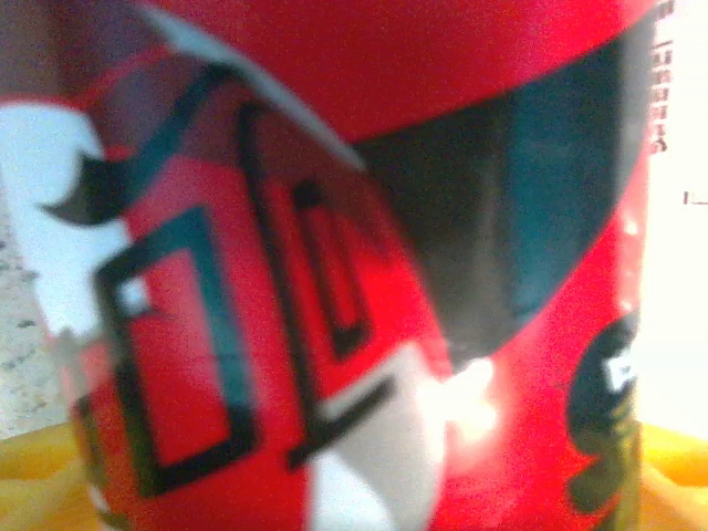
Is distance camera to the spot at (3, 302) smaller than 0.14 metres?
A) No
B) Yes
B
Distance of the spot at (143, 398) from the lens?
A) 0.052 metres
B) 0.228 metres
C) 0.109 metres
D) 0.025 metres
A
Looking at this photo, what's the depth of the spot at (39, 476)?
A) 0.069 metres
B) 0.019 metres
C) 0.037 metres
A
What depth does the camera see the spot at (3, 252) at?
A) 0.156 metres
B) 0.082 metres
B
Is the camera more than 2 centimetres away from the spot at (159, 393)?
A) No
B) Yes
B
